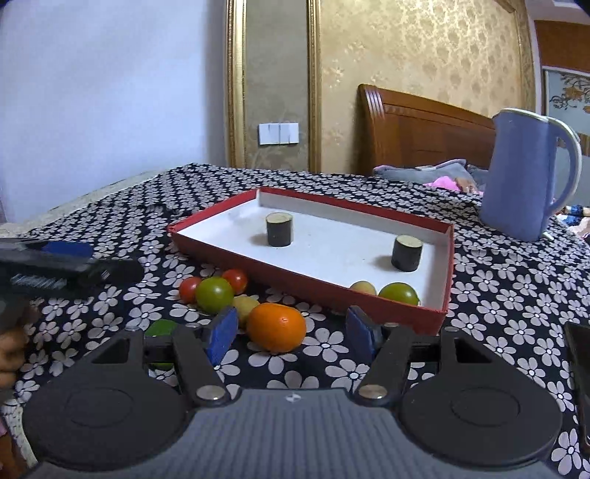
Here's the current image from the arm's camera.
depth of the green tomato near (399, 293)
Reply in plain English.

The z-distance from the camera to the green tomato near (399, 293) is 21.1cm.

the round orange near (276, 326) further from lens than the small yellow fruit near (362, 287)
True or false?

False

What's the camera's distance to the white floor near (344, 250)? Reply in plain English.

The distance from the camera to the white floor near (344, 250) is 32.9cm.

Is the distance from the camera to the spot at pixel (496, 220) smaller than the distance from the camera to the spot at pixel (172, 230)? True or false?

False

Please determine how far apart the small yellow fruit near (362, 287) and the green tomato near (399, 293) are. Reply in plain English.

The distance separating the small yellow fruit near (362, 287) and the green tomato near (399, 293) is roughly 3.2cm.

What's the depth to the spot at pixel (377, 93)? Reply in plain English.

In this image, the depth of the spot at pixel (377, 93) is roughly 114.7cm.

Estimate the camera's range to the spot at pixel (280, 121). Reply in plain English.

The spot at pixel (280, 121) appears at a camera distance of 107.5cm.

